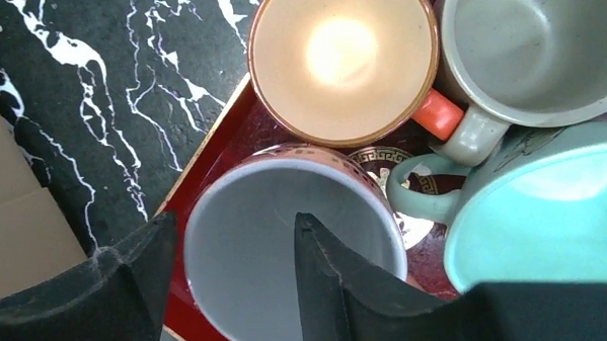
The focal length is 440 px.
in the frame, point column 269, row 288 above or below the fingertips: Below.
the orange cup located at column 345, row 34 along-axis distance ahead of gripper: 2 inches.
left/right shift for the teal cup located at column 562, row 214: Right by 6 inches.
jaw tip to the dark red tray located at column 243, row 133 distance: 3 inches.
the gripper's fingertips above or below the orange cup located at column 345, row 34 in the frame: Below.
